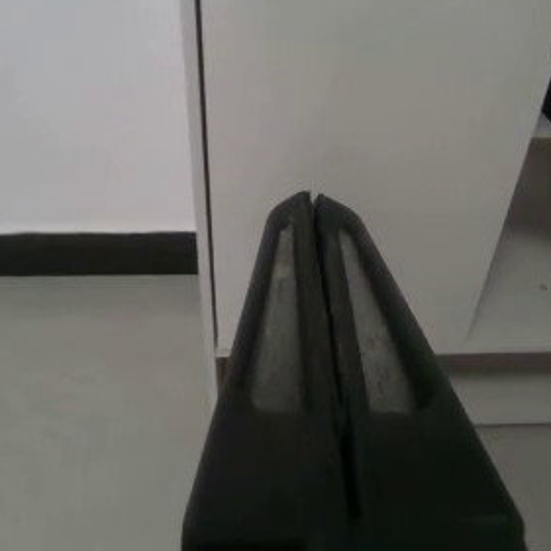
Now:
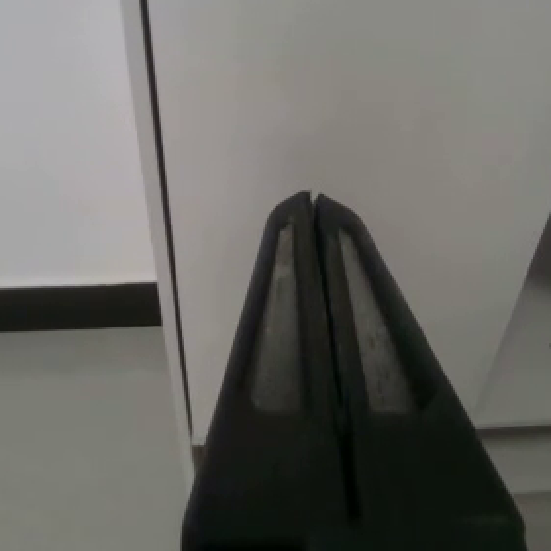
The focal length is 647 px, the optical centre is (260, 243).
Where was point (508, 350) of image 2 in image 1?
[501, 287]
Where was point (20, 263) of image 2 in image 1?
[63, 209]
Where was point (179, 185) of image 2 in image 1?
[218, 103]
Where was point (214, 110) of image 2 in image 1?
[249, 38]
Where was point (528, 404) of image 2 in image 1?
[517, 332]
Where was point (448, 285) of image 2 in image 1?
[442, 205]
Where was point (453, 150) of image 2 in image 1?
[446, 79]
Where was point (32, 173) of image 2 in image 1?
[78, 124]
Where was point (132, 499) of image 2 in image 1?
[160, 415]
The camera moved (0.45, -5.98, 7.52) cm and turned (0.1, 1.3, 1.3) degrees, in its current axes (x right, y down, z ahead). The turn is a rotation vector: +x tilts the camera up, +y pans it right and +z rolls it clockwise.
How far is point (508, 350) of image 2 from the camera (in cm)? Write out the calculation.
Same point in image 1: (501, 287)
Lens distortion: small
Without the rotation = (501, 287) rotated by (-0.1, -1.3, -1.3) degrees = (485, 283)
Parallax in y = 283 - 350 = -67 px
Pixels from centre = 283 - 243 = 40 px
Depth = (focal length * move down - pixels from centre * move ahead) / parallax = (647 * (-5.98) - 40 * 7.52) / (-67) = (-3869.06 - 300.8) / (-67) = -4169.86 / (-67) = 62.2 cm
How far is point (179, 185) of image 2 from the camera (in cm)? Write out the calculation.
Same point in image 1: (218, 103)
Lens distortion: small
Without the rotation = (218, 103) rotated by (-0.1, -1.3, -1.3) degrees = (200, 105)
Parallax in y = 105 - 185 = -80 px
Pixels from centre = 105 - 243 = -138 px
Depth = (focal length * move down - pixels from centre * move ahead) / parallax = (647 * (-5.98) - (-138) * 7.52) / (-80) = (-3869.06 - (-1037.76)) / (-80) = -2831.3 / (-80) = 35.4 cm
